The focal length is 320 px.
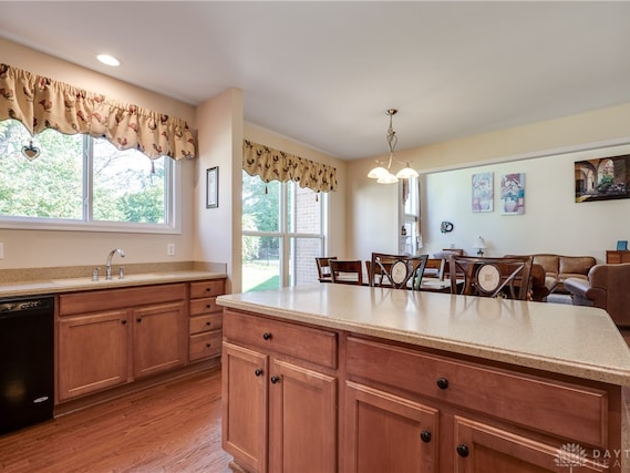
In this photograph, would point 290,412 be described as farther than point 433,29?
No

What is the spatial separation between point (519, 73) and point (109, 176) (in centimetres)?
370

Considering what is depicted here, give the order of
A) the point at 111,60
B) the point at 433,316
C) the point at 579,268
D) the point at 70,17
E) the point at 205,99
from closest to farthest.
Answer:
the point at 433,316, the point at 70,17, the point at 111,60, the point at 205,99, the point at 579,268

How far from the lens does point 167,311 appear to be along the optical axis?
2.72 metres

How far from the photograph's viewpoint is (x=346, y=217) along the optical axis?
5581 mm

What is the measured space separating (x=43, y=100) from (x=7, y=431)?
2.26 m

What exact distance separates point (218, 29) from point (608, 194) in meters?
7.03

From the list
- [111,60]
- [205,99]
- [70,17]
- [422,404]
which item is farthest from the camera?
[205,99]

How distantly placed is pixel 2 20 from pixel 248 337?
267cm

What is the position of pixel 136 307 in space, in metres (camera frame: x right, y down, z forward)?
(-1.40, 0.56, 2.55)

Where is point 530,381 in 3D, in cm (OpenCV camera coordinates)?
(56, 38, 82)

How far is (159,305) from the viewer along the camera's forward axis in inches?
105

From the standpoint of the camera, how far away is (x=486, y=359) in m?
0.90

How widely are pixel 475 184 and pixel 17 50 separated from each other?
7489 millimetres

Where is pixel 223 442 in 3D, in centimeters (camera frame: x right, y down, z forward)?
(-46, 103, 161)

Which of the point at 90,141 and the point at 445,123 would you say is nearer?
the point at 90,141

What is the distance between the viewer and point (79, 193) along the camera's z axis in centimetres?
273

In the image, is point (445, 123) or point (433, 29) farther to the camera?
point (445, 123)

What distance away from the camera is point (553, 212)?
6.31m

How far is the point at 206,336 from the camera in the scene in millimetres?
2995

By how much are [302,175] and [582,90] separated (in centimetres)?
321

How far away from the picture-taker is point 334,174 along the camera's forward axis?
5278mm

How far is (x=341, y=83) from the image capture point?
2.92 m
